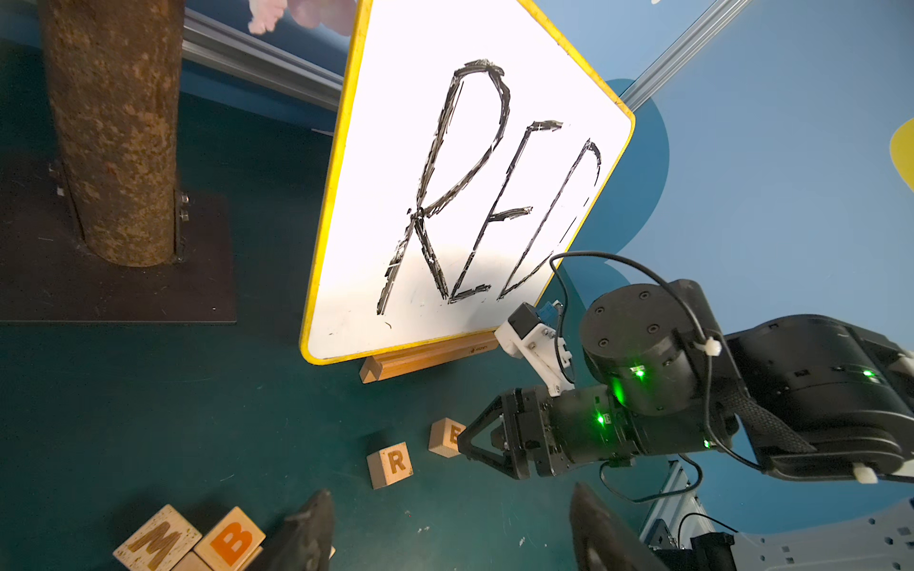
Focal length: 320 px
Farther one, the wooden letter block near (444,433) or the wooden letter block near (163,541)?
The wooden letter block near (444,433).
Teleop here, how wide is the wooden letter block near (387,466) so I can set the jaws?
Approximately 3.8 cm.
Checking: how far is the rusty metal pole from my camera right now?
Approximately 15.5 cm.
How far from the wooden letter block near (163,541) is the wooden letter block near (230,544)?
Approximately 3.6 cm.
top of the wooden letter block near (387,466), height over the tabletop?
Approximately 3.0 cm.
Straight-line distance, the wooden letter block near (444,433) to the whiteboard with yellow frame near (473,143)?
Approximately 26.9 cm.
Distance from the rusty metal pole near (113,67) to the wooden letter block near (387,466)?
Approximately 30.0 cm.
